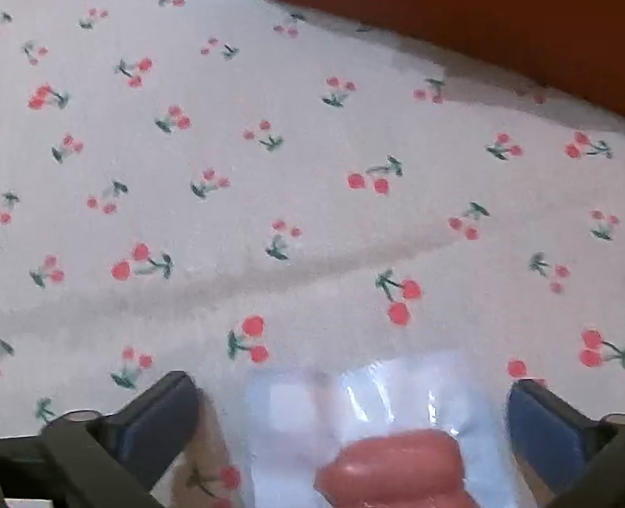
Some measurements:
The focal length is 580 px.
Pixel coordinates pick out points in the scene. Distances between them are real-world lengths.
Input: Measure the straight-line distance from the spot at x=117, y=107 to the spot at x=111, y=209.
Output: Approximately 0.042 metres.
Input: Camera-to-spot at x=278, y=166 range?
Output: Approximately 0.189 metres.
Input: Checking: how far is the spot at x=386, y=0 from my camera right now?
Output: Approximately 0.198 metres.
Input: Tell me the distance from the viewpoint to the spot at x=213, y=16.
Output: Approximately 0.219 metres.
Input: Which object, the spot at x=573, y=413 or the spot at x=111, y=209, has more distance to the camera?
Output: The spot at x=111, y=209.
